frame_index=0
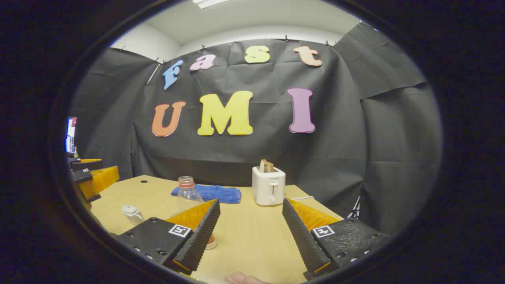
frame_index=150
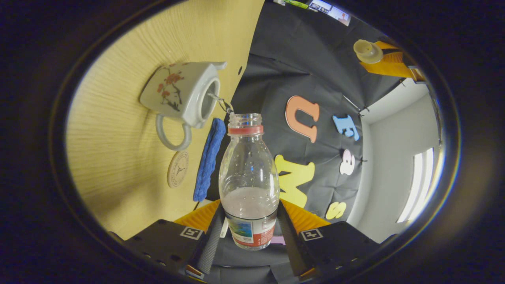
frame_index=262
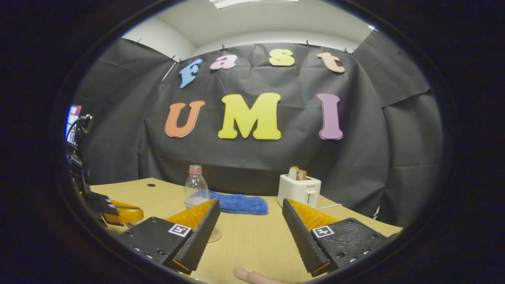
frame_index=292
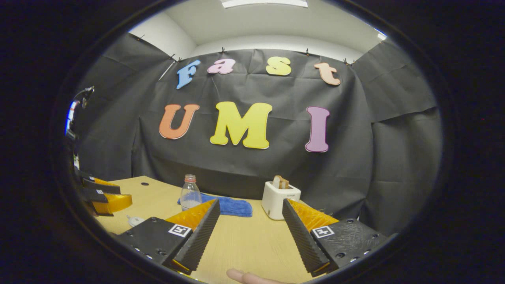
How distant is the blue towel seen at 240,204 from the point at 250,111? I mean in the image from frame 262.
~22.1 in
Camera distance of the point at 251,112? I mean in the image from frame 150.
~28.1 in
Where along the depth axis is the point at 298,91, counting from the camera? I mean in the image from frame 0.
~25.3 in
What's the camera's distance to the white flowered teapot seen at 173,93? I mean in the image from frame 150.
~2.5 in
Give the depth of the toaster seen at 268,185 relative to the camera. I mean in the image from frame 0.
~18.7 in
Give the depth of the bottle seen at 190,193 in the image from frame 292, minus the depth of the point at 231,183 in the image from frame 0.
-18.2 in
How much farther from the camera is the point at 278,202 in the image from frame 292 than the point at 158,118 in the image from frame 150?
15.1 in
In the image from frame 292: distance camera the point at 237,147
~28.8 in
